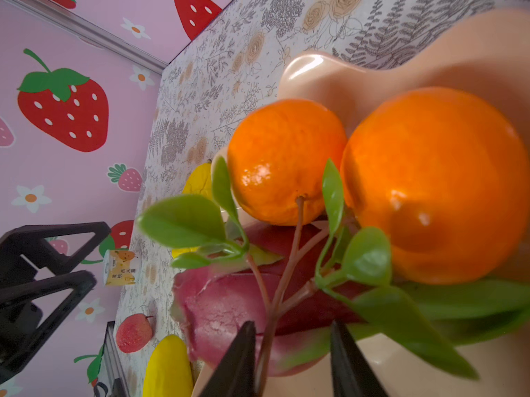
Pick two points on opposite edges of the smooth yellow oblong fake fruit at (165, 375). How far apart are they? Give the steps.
Physical span: about 5.4 cm
Endpoints: (145, 374), (191, 377)
Span in the image = sqrt((191 - 145)^2 + (377 - 374)^2) = 46 px
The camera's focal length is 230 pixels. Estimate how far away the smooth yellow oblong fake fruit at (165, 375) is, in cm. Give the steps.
Depth = focal length * physical span / span in the image = 230 * 5.4 / 46 = 27.0 cm
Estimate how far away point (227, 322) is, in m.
0.11
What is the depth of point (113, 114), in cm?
65.3
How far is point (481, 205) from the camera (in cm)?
6.9
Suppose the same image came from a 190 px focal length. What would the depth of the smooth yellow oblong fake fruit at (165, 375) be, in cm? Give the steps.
Depth = focal length * physical span / span in the image = 190 * 5.4 / 46 = 22.3 cm
